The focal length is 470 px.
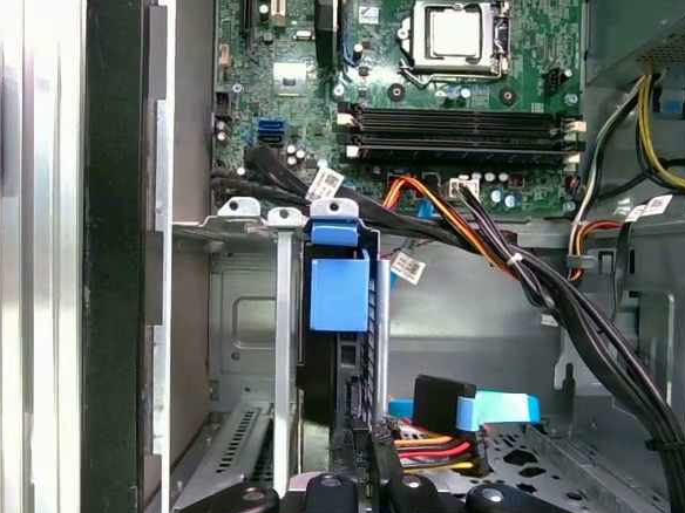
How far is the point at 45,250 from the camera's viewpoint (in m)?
0.32

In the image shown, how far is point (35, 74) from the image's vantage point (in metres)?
0.32

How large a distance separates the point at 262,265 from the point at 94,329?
0.17 m

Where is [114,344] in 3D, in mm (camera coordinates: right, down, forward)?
(-74, 29, 148)

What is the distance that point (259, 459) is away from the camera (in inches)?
9.06

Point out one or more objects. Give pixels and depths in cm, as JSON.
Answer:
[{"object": "disk", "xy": [341, 291], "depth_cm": 16.8}]

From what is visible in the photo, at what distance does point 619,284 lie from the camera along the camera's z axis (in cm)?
24.9

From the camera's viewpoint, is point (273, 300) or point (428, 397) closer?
point (428, 397)

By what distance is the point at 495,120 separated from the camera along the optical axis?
1.004 ft

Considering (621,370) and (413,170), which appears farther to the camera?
(413,170)

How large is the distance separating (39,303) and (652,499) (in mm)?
390

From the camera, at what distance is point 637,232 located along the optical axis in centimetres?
25.0

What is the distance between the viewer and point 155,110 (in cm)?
15.4

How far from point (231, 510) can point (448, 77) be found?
292 mm

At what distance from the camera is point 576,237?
0.30 m

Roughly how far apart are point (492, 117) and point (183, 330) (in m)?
0.23

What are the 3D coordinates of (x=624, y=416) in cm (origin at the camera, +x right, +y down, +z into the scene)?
(16.4, 9.3, 26.8)

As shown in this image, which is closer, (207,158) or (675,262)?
(675,262)
